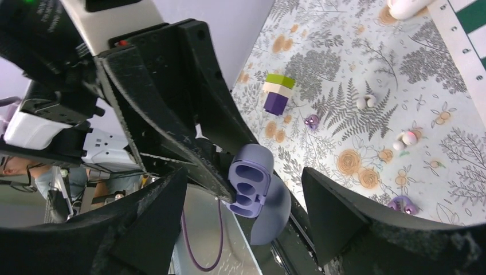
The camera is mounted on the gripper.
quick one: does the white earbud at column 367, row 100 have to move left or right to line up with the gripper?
Left

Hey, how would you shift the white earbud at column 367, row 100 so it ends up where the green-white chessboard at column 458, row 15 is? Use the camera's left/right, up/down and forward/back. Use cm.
Right by 7.4 cm, then up by 9.1 cm, then back by 7.4 cm

